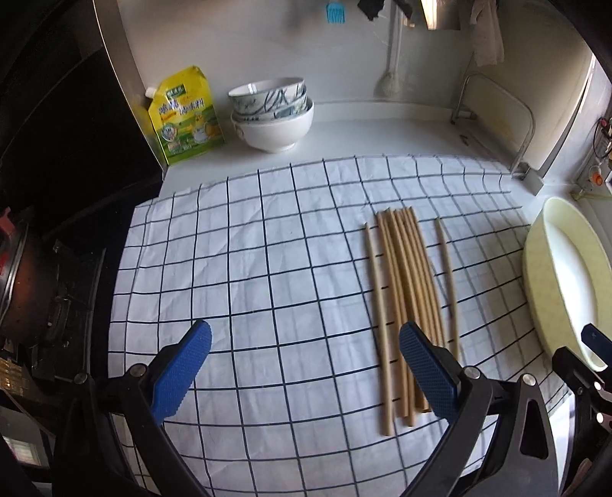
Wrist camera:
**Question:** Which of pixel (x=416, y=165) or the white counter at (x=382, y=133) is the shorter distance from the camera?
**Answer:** pixel (x=416, y=165)

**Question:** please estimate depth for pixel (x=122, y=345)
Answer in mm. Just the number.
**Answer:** 201

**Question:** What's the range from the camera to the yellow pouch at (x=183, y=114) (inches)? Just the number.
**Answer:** 13.0

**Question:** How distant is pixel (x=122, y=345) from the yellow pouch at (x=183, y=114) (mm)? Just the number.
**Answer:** 387

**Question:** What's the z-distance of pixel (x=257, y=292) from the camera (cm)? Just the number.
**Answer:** 24.5

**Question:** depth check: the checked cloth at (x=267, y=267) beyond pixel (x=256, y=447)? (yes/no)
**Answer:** yes

